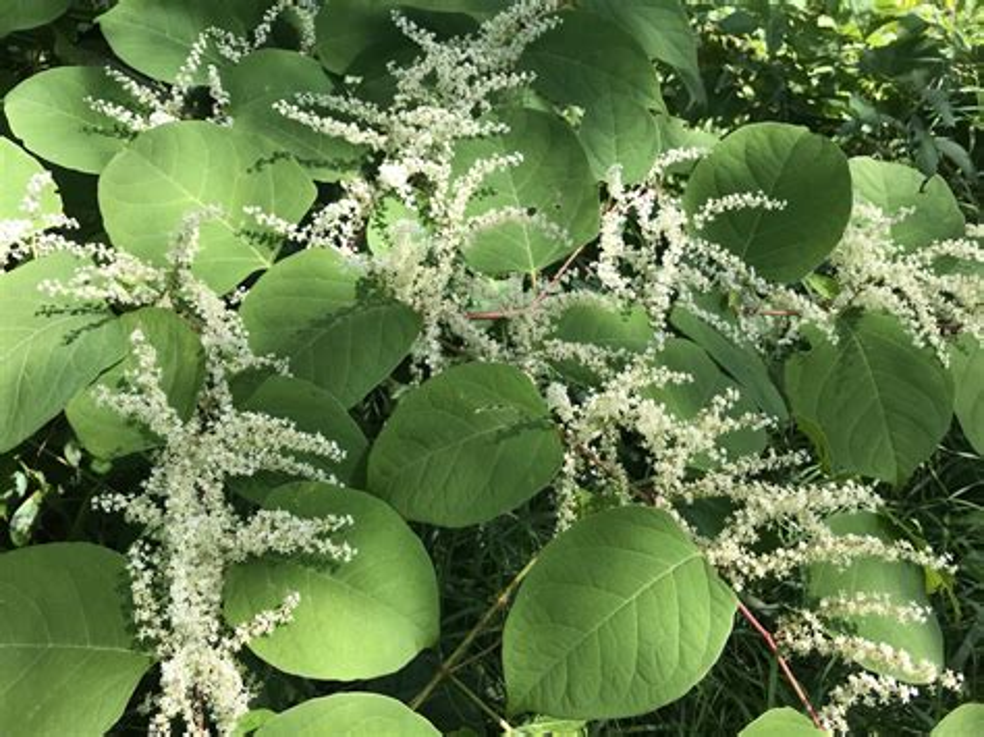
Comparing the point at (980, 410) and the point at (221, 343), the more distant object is the point at (980, 410).
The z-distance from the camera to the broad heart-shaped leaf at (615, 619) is 77.6 centimetres.
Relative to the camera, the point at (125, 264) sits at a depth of 87.7 centimetres.
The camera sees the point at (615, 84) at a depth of 106.7 centimetres.
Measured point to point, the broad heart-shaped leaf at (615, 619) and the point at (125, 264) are 33.1 centimetres apart.
